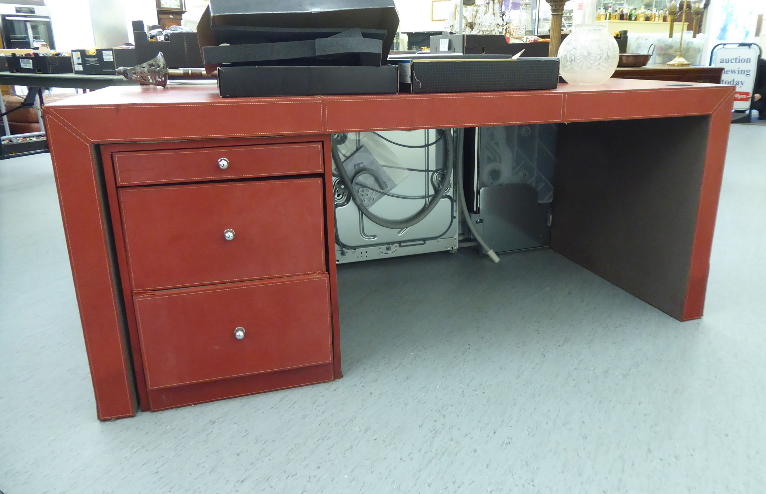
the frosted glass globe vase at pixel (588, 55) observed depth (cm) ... 219
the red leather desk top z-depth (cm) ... 175
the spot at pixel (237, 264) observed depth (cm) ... 178
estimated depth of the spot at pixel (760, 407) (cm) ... 179
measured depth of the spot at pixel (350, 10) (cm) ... 173
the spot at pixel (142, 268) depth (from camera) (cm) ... 172
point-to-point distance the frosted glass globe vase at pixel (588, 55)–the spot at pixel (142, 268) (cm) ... 147
